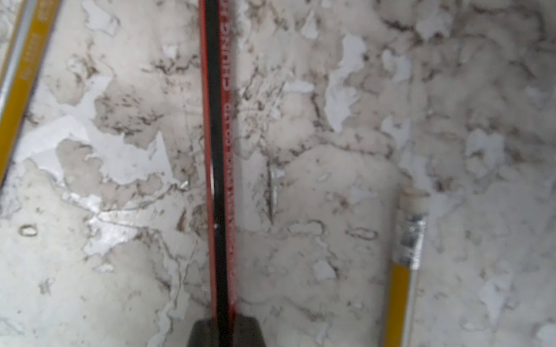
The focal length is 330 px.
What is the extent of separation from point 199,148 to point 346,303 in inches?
2.43

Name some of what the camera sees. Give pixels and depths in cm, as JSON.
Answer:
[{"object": "marble tabletop", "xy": [509, 65], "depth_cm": 9.9}, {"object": "red-and-black pencil", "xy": [215, 117], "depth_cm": 8.1}]

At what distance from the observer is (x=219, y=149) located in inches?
3.30

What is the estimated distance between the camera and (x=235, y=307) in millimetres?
98

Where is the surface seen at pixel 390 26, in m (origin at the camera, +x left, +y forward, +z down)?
(-0.028, 0.090, -0.036)

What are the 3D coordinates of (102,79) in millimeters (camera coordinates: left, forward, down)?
(46, 78, -23)

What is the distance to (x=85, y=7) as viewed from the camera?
73 mm

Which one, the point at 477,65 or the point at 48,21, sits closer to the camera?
the point at 48,21

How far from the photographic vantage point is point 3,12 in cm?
6.9

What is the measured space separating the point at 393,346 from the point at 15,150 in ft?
0.397

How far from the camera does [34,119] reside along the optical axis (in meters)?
0.076

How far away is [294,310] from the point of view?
0.104 m

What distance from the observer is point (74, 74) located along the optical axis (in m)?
0.076

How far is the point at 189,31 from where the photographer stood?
0.262 ft

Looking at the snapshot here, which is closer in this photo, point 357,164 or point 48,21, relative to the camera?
point 48,21

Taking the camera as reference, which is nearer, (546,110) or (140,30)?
(140,30)

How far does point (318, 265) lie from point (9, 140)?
0.091 m

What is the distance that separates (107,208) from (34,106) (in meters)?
0.032
